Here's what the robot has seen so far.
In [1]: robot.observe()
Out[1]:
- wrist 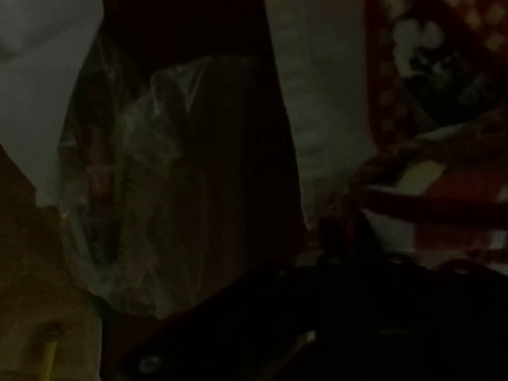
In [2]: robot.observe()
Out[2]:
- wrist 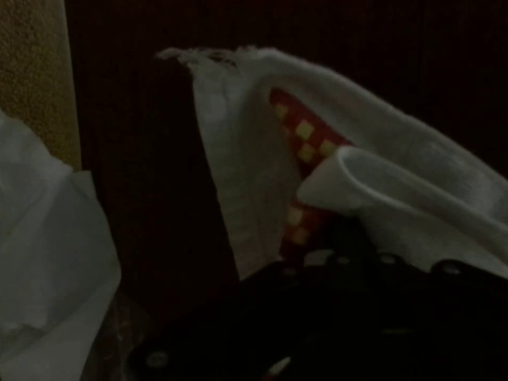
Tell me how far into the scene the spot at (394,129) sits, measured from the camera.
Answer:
about 14.9 cm
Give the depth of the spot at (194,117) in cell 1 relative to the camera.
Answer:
about 18.9 cm
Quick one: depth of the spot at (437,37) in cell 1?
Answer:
about 14.6 cm
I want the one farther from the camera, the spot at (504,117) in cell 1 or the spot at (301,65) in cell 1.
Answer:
the spot at (301,65) in cell 1
